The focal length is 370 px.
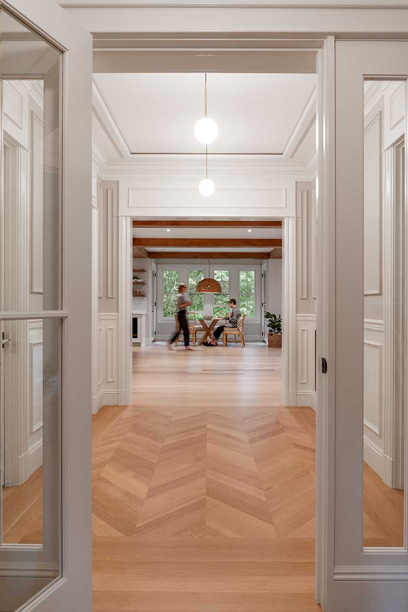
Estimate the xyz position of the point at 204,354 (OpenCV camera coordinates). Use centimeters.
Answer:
(1, 113, 854)

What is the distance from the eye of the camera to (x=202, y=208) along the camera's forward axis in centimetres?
436

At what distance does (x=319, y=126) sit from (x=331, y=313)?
2.49 ft

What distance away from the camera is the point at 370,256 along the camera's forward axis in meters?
1.45

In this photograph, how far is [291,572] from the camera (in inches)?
63.9

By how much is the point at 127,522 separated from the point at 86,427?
100cm

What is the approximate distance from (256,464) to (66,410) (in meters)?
1.89

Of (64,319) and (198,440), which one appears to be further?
(198,440)

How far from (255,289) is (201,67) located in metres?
10.6

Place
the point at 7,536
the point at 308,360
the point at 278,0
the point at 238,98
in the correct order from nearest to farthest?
1. the point at 7,536
2. the point at 278,0
3. the point at 238,98
4. the point at 308,360

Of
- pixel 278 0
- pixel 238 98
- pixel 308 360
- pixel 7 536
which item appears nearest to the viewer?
pixel 7 536

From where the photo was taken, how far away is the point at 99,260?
423cm

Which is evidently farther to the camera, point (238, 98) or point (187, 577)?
point (238, 98)

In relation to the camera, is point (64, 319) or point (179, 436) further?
point (179, 436)

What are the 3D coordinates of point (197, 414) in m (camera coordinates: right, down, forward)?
(-0.07, 1.18, 3.96)

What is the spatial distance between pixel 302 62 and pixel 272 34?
21 cm

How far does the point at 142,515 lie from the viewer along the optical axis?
6.77 feet

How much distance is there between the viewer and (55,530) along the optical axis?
1.23 metres

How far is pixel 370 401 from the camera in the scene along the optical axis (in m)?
1.44

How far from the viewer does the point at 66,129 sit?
4.06 feet

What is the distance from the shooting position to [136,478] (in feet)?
8.23

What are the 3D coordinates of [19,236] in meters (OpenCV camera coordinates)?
(-0.59, -0.22, 1.16)

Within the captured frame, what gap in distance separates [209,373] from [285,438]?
2.99m
